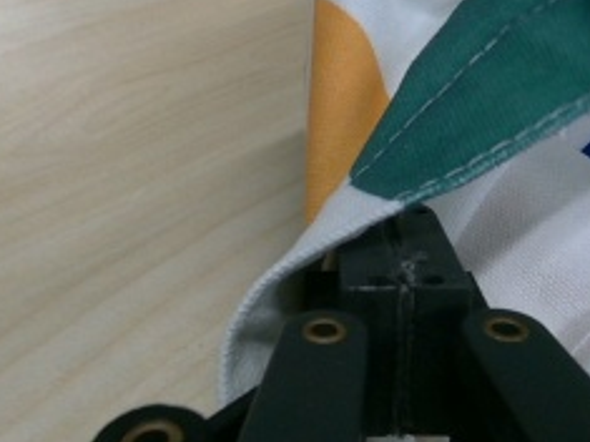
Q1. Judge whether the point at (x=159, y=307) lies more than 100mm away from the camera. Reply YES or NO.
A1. YES

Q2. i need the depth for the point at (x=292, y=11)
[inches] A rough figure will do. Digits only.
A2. 10

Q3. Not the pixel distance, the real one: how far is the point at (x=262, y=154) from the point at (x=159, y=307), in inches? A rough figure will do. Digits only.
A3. 3

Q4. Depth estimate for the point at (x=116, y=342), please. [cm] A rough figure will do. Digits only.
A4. 18

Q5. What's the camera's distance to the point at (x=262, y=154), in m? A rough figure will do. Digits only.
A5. 0.22

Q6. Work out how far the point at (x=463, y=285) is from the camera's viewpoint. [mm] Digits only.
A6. 78

